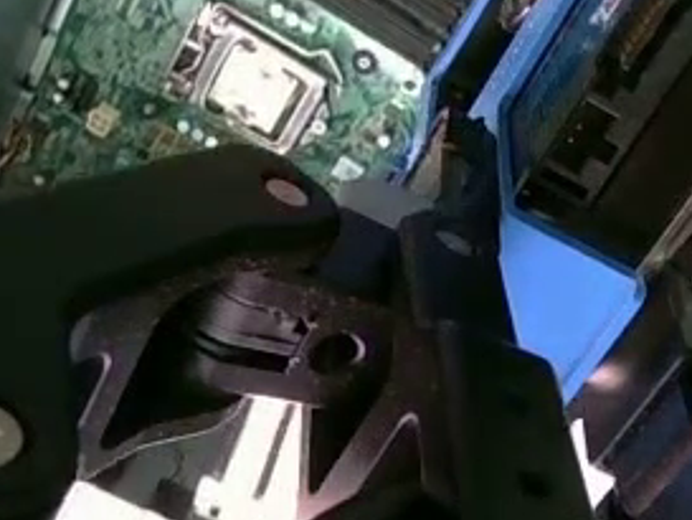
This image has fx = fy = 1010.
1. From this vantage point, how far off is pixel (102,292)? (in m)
0.087 m
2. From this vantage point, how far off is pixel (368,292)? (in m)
0.109 m
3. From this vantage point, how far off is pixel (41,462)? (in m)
0.070 m
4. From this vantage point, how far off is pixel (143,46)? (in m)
0.486 m
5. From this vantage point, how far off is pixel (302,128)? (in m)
0.485 m
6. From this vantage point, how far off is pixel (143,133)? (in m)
0.504 m
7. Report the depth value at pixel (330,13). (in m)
0.459 m
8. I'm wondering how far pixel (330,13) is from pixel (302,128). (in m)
0.056 m
